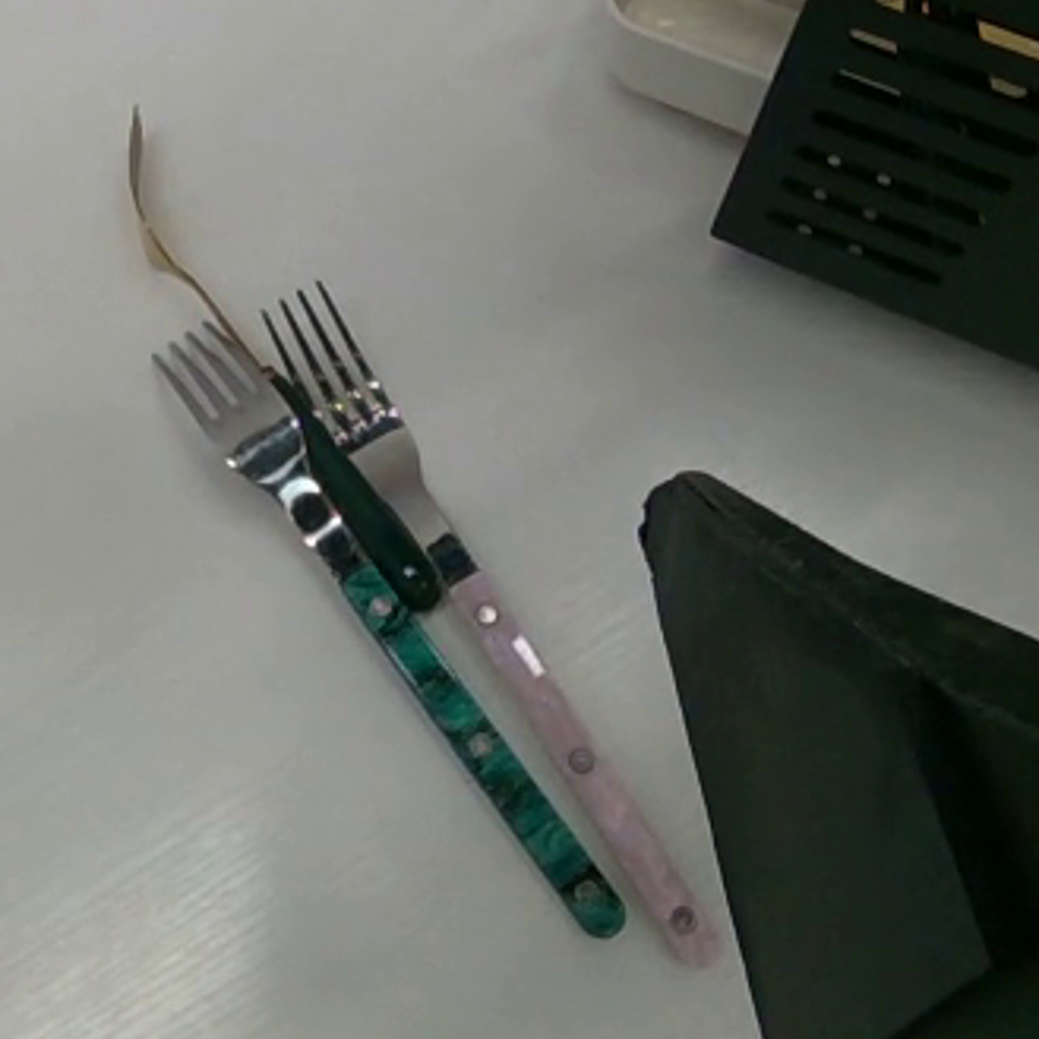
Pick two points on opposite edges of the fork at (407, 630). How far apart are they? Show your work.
Real size ≈ 20.8 cm
Edge pixels: (186, 339), (624, 914)
Apparent size = √((624 - 186)² + (914 - 339)²) = 723 px
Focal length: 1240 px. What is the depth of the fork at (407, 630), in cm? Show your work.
Distance from the camera = focal length × real size / apparent size = 1240 × 20.8 / 723 = 35.7 cm
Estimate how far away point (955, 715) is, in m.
0.076
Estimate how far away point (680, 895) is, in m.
0.318
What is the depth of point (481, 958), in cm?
31.7
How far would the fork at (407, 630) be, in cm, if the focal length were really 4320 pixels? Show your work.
Distance from the camera = focal length × real size / apparent size = 4320 × 20.8 / 723 = 124.3 cm
